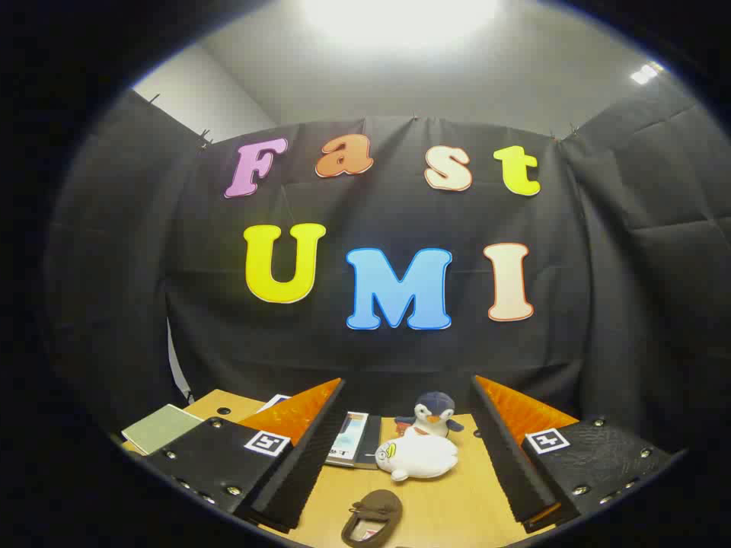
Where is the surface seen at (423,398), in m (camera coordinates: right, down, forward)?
(0.121, 0.324, 0.490)

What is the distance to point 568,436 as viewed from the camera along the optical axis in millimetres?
46

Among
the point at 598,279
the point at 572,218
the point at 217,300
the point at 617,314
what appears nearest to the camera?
the point at 617,314

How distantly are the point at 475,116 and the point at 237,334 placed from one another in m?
1.914

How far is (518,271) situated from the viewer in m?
0.710

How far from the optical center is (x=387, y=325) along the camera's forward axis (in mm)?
772

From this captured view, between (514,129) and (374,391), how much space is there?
4.372ft

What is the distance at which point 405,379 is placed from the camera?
2.429ft

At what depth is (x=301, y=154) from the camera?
2.976 ft

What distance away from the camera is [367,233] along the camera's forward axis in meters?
0.815

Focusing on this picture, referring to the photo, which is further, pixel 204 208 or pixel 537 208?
pixel 204 208

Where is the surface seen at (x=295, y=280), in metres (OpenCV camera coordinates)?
(-0.244, 0.023, 0.838)

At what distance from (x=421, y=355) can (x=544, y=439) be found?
738 millimetres

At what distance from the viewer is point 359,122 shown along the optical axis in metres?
0.891

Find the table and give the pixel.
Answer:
[464,502]

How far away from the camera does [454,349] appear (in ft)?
2.379

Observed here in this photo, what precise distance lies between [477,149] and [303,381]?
1183mm

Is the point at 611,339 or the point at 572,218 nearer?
the point at 611,339
